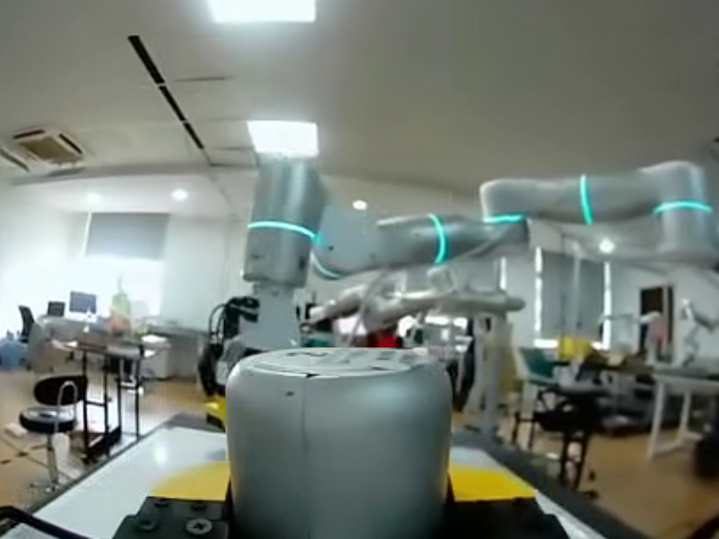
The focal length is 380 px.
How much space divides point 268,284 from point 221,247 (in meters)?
4.364

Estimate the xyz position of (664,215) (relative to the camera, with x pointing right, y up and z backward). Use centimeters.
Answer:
(54.0, 11.1, -50.0)

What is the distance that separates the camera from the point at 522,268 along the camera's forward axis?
4529 mm

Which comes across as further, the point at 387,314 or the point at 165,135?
the point at 165,135

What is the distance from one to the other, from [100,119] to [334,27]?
7.591 feet

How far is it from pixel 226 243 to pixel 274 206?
4343mm

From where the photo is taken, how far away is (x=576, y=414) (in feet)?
6.792

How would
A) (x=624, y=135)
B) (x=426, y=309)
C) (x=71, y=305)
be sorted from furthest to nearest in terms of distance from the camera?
(x=71, y=305) > (x=624, y=135) > (x=426, y=309)

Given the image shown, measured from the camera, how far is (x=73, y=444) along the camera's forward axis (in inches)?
68.12

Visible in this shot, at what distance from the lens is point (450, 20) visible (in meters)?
1.760

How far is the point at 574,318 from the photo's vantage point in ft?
14.289

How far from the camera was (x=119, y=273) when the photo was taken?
14.005 feet

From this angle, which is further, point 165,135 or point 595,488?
point 165,135

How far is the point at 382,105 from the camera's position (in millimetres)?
2741

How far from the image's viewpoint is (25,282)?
3448 mm

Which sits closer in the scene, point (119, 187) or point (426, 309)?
point (426, 309)

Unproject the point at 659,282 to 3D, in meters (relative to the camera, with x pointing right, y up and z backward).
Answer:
(4.037, -0.065, -3.879)

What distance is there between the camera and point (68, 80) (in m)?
1.970

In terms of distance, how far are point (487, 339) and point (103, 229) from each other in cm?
488.4

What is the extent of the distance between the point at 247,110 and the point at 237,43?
2.833ft

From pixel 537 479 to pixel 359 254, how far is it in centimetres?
45.2

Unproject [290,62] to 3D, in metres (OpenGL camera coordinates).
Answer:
(-0.451, 1.409, -2.241)

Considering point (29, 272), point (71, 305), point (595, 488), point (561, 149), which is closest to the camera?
point (595, 488)
